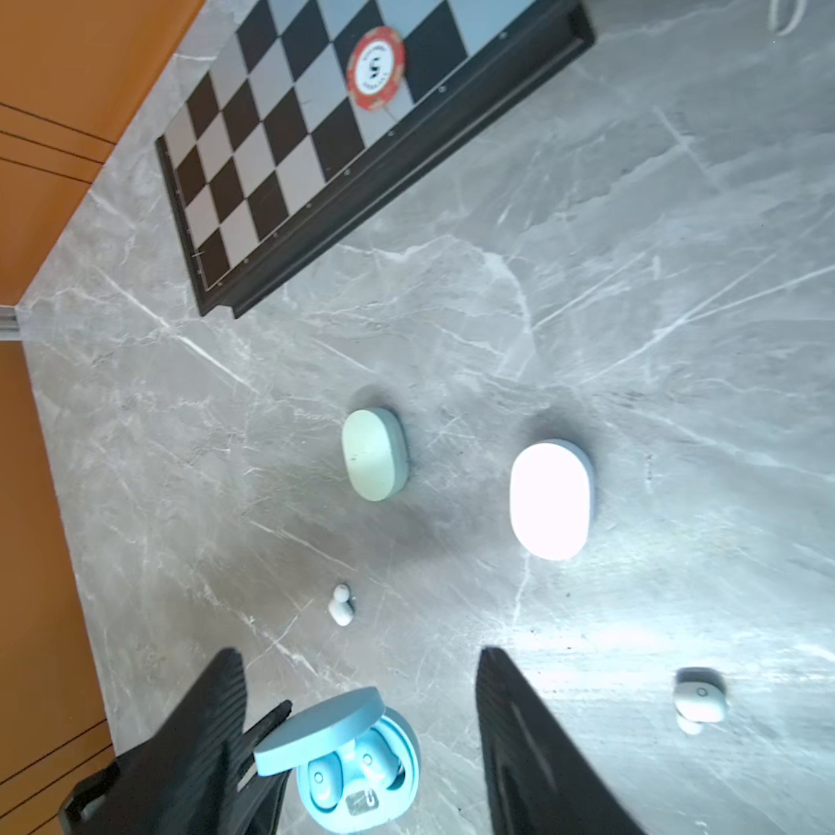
The sideways and vertical offset from the gripper's axis to the pale blue charging case seen at (x=321, y=732) is 0.01 m to the left and 0.10 m down.
The axial distance from the jaws to the pale blue charging case seen at (x=321, y=732) is 0.05 m.
